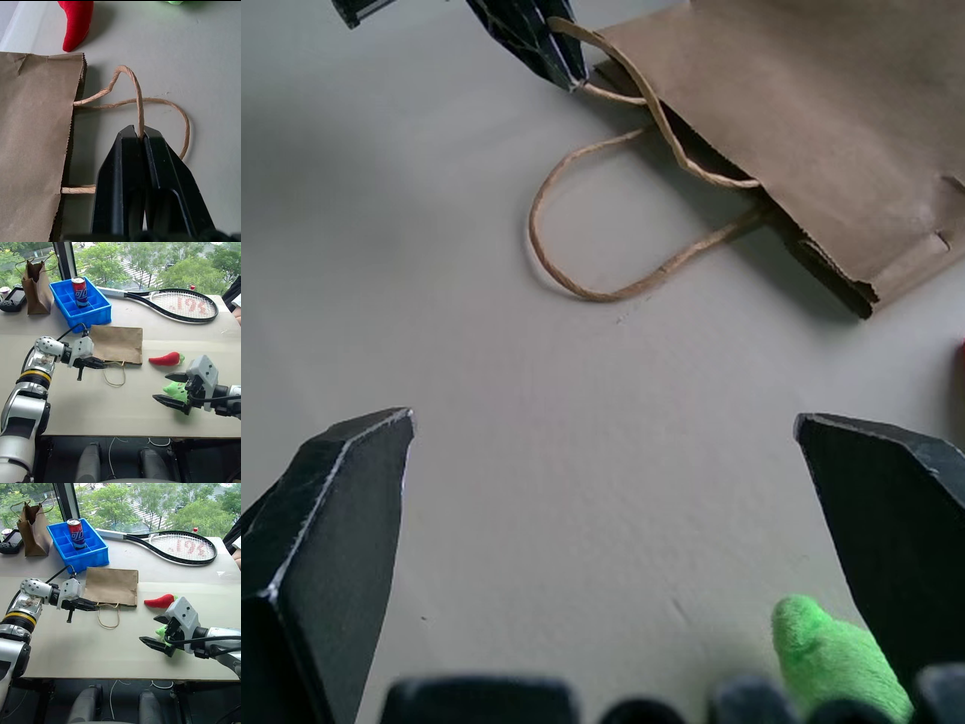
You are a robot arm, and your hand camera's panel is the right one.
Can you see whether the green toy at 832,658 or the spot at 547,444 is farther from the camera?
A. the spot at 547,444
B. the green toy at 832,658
A.
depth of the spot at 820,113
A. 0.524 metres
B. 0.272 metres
B.
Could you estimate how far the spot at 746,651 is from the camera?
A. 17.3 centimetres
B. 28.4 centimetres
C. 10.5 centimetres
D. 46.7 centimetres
A.
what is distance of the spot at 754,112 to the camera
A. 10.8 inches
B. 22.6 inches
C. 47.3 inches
A.
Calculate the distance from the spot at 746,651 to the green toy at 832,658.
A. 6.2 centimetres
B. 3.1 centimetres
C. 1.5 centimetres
B.
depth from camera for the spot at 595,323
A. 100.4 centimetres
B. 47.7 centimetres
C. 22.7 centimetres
C.
